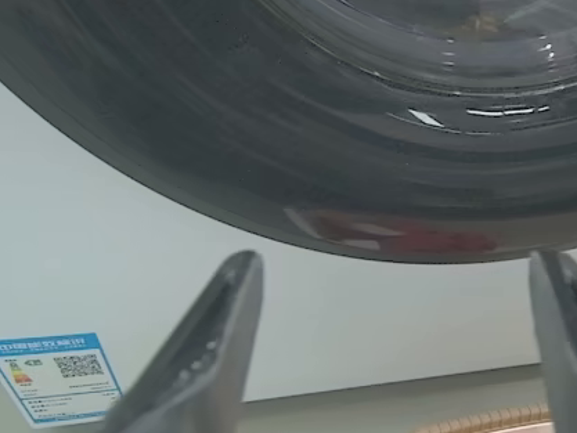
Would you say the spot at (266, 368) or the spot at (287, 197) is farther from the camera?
That's the spot at (266, 368).
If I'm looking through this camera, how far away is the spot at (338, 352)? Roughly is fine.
The spot at (338, 352) sits about 50 cm away.
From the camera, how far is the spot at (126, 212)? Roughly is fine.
Close to 38 cm.
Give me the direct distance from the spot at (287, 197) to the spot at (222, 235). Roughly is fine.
Around 7 cm.
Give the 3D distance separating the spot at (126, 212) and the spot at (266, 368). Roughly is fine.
About 19 cm, straight-line.
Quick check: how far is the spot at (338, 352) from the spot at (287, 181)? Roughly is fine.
roughly 20 cm
